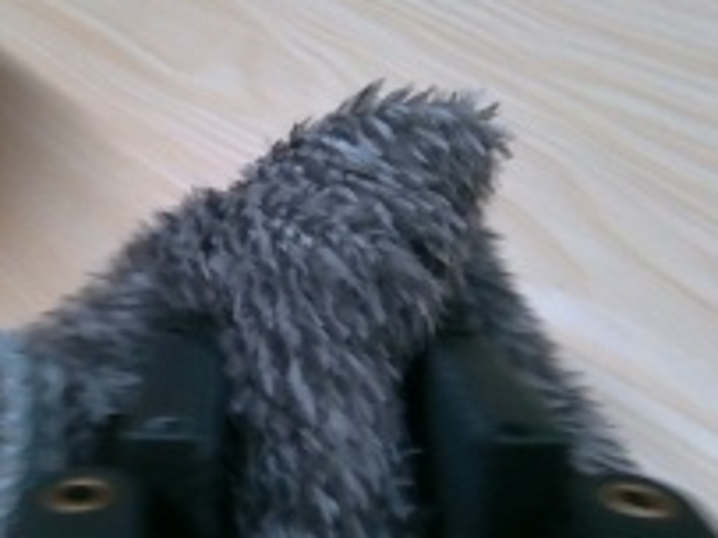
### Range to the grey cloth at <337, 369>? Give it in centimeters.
8.2 cm, roughly.

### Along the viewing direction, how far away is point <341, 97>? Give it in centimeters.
Close to 21.3 cm.

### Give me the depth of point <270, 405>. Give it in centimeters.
Somewhere near 8.1 cm.

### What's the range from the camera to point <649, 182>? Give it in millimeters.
I'd estimate 193 mm.

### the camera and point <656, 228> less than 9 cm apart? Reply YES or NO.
NO.

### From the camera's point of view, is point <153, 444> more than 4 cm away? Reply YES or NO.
YES.

